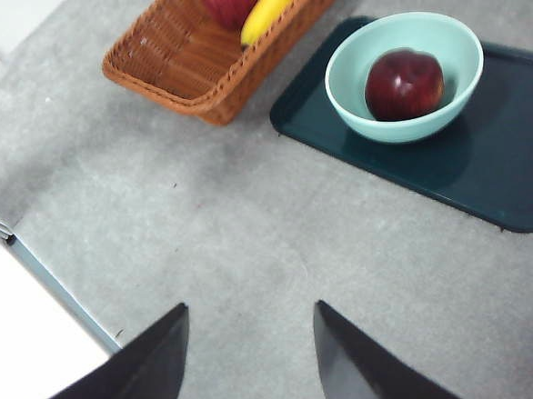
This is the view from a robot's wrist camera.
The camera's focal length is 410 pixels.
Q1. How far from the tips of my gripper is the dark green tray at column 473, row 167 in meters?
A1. 0.283 meters

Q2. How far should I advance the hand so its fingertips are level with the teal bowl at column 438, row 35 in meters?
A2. 0.270 meters

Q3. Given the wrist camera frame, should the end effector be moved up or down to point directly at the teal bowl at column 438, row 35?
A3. up

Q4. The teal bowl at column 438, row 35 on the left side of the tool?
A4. no

